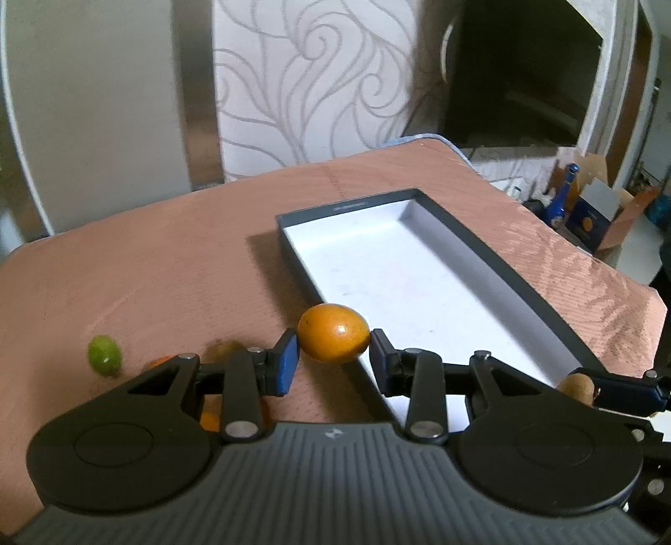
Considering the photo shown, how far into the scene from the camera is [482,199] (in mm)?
454

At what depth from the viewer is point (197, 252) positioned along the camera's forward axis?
31.6 centimetres

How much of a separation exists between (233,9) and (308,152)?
1.068ft

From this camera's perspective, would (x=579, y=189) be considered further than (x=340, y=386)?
Yes

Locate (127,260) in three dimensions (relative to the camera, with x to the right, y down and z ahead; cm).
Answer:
(-23.5, -0.4, 29.9)

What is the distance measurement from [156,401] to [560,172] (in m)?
1.665

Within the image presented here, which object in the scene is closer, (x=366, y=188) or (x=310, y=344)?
(x=310, y=344)

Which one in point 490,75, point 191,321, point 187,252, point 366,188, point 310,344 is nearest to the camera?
point 310,344

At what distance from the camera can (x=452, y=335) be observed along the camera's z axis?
0.828ft

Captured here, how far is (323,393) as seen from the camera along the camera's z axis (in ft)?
0.695

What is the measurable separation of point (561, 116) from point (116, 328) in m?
1.272

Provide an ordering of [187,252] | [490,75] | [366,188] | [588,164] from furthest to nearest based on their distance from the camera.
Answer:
[588,164] → [490,75] → [366,188] → [187,252]

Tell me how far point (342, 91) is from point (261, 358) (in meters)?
0.576

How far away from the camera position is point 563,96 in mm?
721

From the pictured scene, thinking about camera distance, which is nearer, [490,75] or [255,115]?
[255,115]

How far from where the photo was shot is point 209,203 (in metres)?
0.393

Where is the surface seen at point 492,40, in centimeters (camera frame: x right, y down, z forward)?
(33.5, -47.8, 47.8)

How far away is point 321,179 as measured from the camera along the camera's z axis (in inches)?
17.69

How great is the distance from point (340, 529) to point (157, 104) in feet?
1.632

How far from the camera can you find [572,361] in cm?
20.6

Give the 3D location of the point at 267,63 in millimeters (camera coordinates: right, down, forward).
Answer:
(-115, -341, 447)

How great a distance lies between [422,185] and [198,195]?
0.335 metres

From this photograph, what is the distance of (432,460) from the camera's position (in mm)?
51
